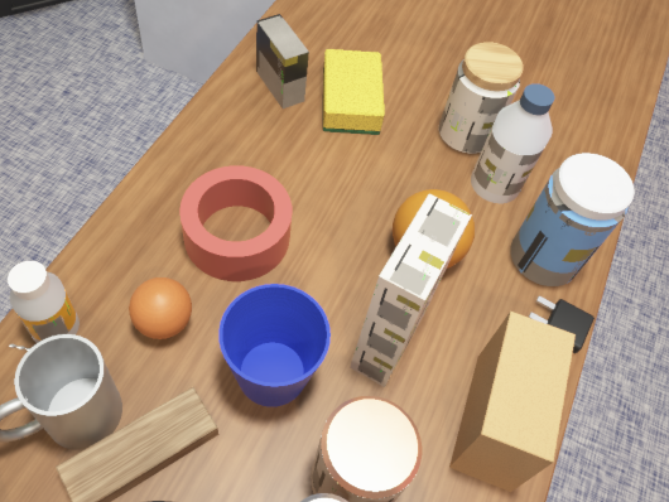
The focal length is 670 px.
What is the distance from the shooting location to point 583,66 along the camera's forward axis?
897mm

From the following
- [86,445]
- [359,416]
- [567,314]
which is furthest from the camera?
[567,314]

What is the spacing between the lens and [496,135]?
69.2 centimetres

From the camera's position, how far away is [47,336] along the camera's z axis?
0.594 meters

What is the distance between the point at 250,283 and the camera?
67.3 centimetres

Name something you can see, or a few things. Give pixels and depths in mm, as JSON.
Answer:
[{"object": "ball", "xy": [160, 308], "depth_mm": 590}, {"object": "jar", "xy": [480, 95], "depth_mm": 710}, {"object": "cup", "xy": [274, 342], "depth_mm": 638}, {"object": "bottle", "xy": [514, 145], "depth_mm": 680}]

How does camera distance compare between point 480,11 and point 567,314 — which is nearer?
point 567,314

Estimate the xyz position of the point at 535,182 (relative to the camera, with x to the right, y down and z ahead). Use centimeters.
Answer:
(23.3, -8.0, 78.1)

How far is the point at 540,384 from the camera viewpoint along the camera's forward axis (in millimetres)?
540

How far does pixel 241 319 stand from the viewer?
1.920 feet

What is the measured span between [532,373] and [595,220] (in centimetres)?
15.9

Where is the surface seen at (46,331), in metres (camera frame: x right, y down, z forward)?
(-0.254, 0.071, 0.586)

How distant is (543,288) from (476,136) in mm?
186

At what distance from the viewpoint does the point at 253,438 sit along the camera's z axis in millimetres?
593

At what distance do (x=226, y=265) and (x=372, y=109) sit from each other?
0.262 m

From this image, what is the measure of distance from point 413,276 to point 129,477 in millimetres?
282

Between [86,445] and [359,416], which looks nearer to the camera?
[359,416]

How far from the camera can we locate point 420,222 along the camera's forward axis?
516 millimetres
